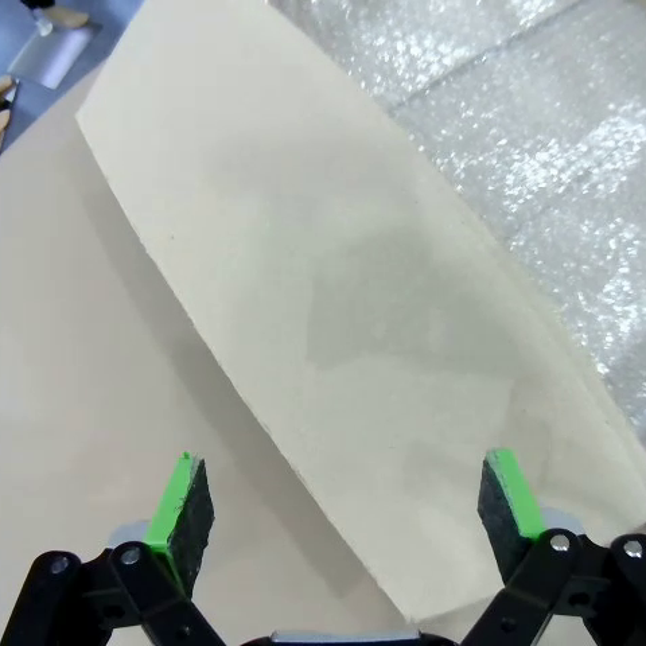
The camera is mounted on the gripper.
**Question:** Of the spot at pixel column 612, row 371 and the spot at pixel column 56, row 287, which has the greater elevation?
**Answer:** the spot at pixel column 612, row 371

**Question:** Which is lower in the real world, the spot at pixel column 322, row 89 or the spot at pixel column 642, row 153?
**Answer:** the spot at pixel column 642, row 153

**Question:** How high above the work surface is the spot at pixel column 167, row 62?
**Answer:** 7.5 centimetres

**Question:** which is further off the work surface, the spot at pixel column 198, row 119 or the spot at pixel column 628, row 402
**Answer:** the spot at pixel column 198, row 119

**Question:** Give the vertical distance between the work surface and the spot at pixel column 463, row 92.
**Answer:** 1.6 centimetres

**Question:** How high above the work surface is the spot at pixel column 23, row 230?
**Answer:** 0.0 centimetres

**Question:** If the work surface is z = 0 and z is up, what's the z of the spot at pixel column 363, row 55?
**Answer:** 1.8 centimetres

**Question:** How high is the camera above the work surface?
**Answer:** 25.4 centimetres

